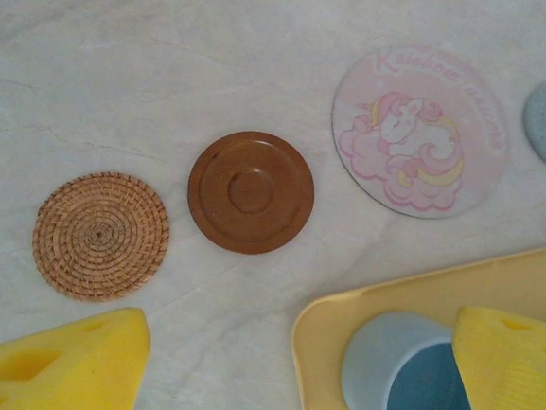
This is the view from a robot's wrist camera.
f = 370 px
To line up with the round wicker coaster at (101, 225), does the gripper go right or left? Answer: left
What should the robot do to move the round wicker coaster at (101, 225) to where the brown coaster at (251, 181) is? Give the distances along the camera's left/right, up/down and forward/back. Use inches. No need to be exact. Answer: right by 5 inches, up by 1 inch, forward by 1 inch
